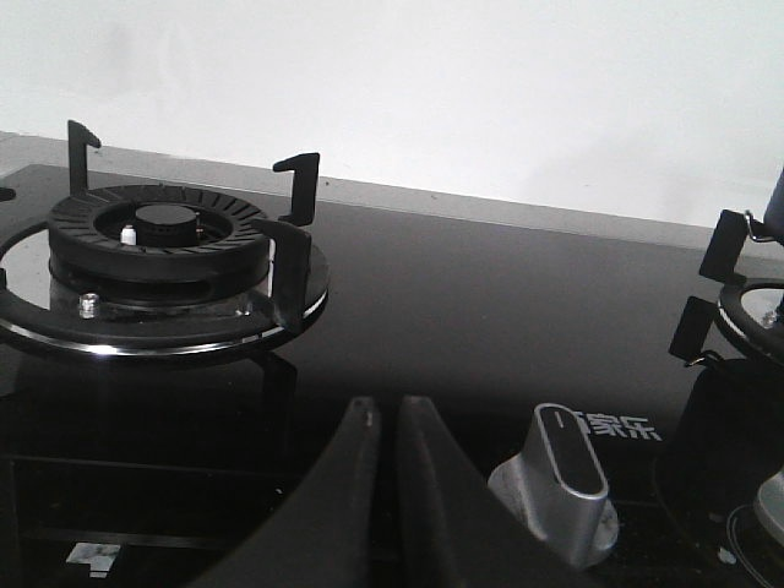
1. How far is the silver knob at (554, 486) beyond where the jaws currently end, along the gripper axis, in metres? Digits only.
0.045
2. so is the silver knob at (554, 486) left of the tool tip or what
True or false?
false
